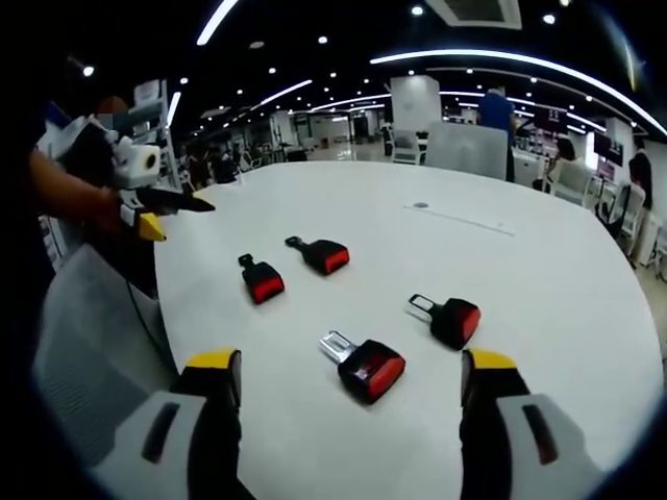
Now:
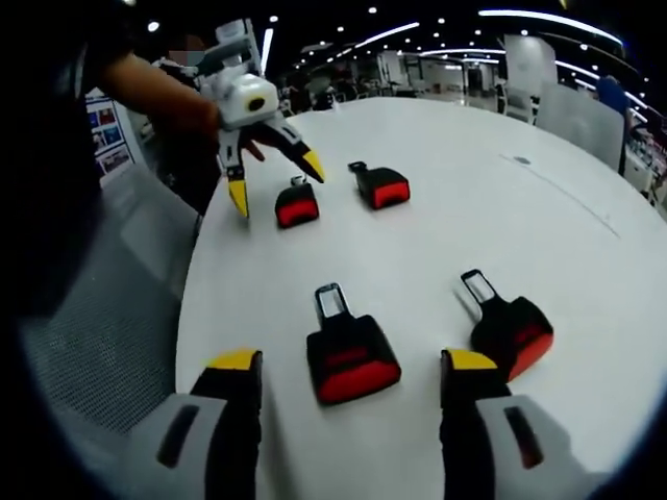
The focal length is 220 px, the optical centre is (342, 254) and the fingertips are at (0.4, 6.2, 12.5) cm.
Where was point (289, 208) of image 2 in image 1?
[261, 287]
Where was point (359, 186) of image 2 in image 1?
[305, 259]
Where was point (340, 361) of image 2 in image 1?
[369, 369]
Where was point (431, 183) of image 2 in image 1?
[358, 244]
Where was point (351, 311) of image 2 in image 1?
[354, 343]
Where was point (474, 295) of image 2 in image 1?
[421, 308]
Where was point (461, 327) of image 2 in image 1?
[420, 329]
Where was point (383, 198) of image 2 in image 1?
[331, 265]
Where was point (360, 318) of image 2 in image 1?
[363, 343]
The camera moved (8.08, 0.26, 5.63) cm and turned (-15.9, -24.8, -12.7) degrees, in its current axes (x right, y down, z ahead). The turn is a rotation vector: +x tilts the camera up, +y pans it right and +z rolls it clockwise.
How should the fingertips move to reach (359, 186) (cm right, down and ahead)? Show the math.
Match in image 1: (305, 259)
Lens distortion: small
Without the rotation = (305, 259) rotated by (15.9, 24.8, 12.7) degrees = (409, 198)
Shift in x = 409 - 359 = 50 px
Pixels from centre = 409 - 342 = 67 px
Depth = (focal length · move right - pixels from centre · move ahead) / shift = (220 · 8.08 - 67 · 5.63) / 50 = (1777.6 - 377.21) / 50 = 1400.39 / 50 = 28.0 cm
Right of the camera ≈ 2.2 cm
Down from the camera ≈ -8.9 cm
Offset = (right, down, depth) - fingertips = (2.2, -8.9, 28.0) - (0.4, 6.2, 12.5) = (1.8, -15.1, 15.5) cm
Is that point where the fingertips would close? no
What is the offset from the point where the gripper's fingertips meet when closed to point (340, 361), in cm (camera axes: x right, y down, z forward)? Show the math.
Match in image 1: (369, 369)
Lens distortion: small
Without the rotation = (369, 369) rotated by (15.9, 24.8, 12.7) degrees = (447, 322)
Shift in x = 447 - 340 = 107 px
Pixels from centre = 447 - 342 = 105 px
Depth = (focal length · move right - pixels from centre · move ahead) / shift = (220 · 8.08 - 105 · 5.63) / 107 = (1777.6 - 591.15) / 107 = 1186.45 / 107 = 11.1 cm
Right of the camera ≈ -0.1 cm
Down from the camera ≈ 5.9 cm
Offset = (right, down, depth) - fingertips = (-0.1, 5.9, 11.1) - (0.4, 6.2, 12.5) = (-0.5, -0.3, -1.4) cm
Is that point where the fingertips would close? yes
